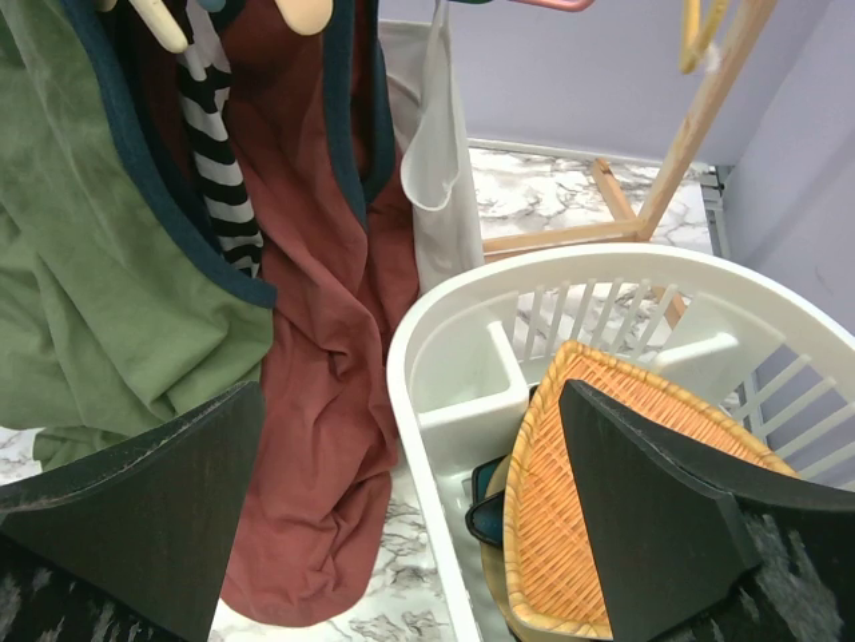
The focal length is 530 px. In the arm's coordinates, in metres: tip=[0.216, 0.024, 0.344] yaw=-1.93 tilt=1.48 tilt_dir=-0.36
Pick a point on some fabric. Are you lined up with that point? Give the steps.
Fabric: at (422, 87)
Spot straight below the gripper: (424, 537)
Gap right in the image ≈ 0.002 m
Gap up in the image ≈ 0.228 m
Image right, in the arm's axes = (cos(yaw), sin(yaw)) = (cos(-1.93), sin(-1.93)) = (-0.352, -0.936)
Image up, in the arm's axes = (-sin(yaw), cos(yaw)) = (0.936, -0.352)
Move = gap right × image right + gap up × image up = 0.002 × (-0.352, -0.936) + 0.228 × (0.936, -0.352) = (0.213, -0.082) m
New position = tip + move = (0.216, 0.024) + (0.213, -0.082) = (0.429, -0.058) m
Length of the move = √(0.213² + (-0.082)²) = 0.228 m
Lined up (within 0.02 m)? 0.228 ≥ 0.02, so no
